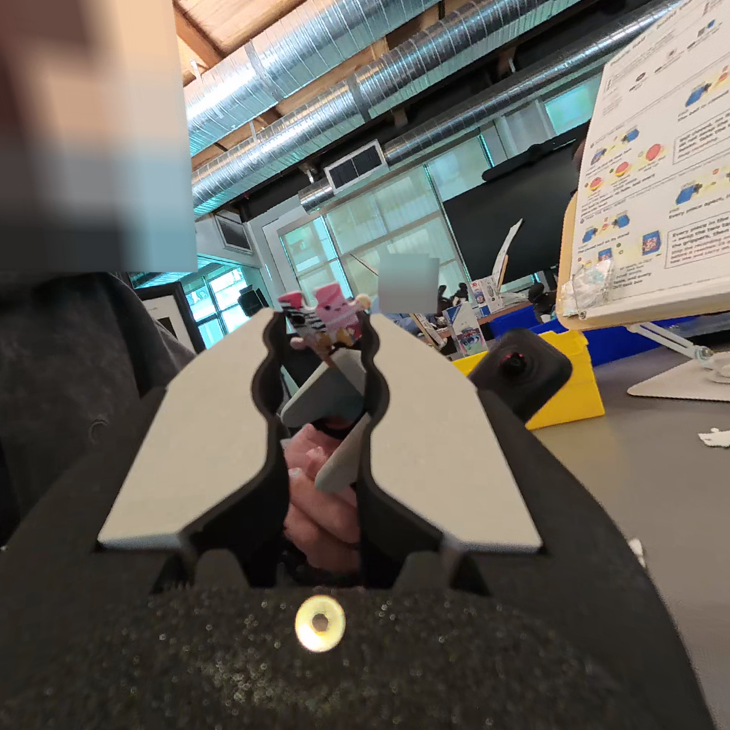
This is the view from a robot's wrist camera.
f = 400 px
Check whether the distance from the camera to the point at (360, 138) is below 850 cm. yes
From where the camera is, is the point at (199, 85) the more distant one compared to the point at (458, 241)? no
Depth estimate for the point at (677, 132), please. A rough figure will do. 52 cm
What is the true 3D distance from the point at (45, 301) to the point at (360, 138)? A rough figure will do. 508 cm
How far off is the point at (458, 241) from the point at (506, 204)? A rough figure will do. 52 cm
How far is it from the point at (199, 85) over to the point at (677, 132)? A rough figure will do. 318 cm
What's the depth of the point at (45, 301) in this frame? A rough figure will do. 27 cm
